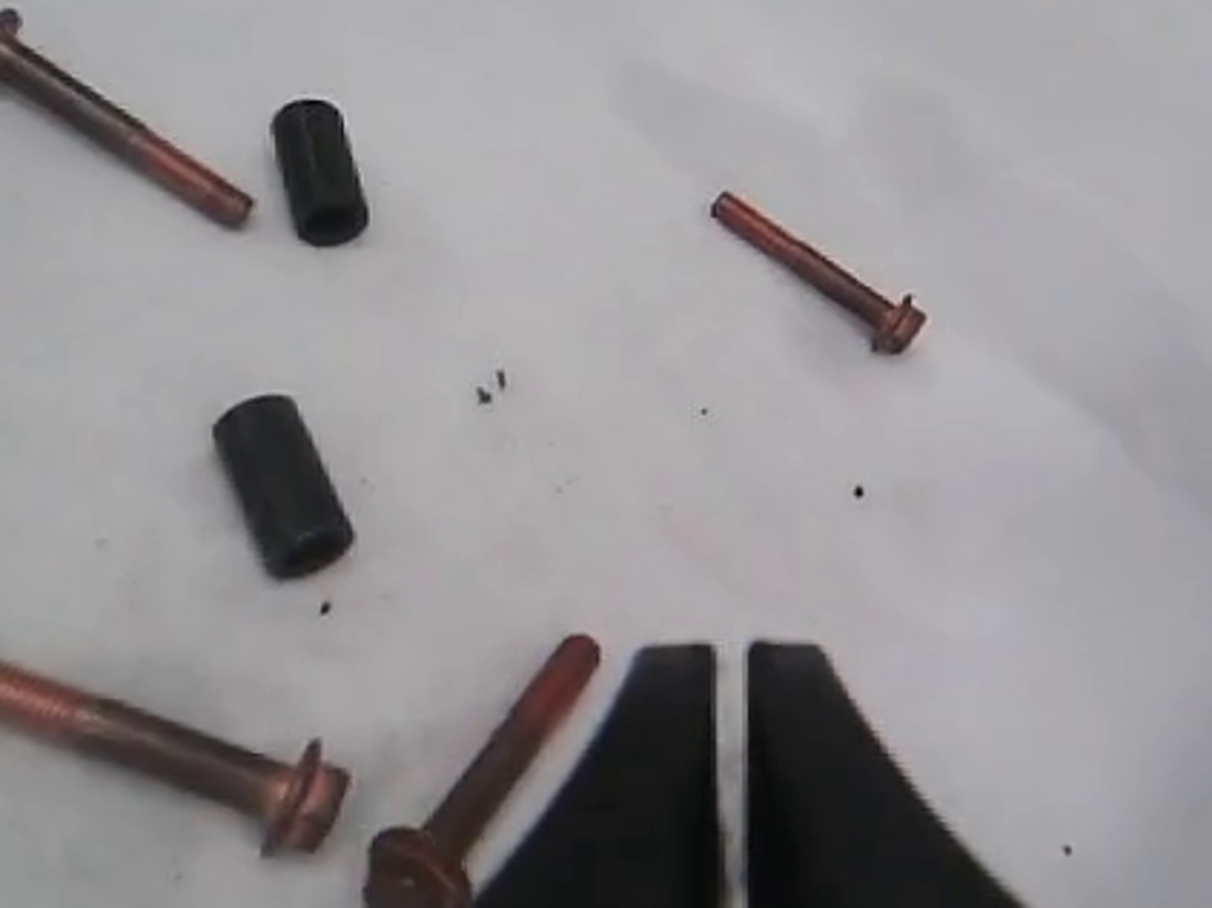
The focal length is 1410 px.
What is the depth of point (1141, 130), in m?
0.606
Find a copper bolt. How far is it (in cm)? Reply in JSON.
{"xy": [287, 797], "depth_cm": 23.9}
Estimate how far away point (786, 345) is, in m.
0.399
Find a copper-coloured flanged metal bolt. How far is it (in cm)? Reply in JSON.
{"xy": [892, 322], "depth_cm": 41.4}
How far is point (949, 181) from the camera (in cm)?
50.0
